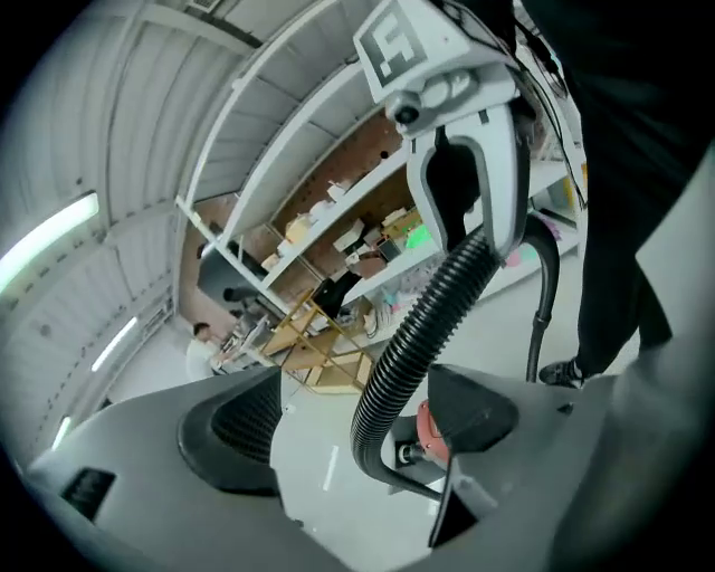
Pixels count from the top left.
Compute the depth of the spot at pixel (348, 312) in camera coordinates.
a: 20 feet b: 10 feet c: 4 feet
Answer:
c
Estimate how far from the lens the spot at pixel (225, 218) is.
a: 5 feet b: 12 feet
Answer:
a
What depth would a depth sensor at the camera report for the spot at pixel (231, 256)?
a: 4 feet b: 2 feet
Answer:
a
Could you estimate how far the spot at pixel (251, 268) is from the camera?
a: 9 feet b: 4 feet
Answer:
b
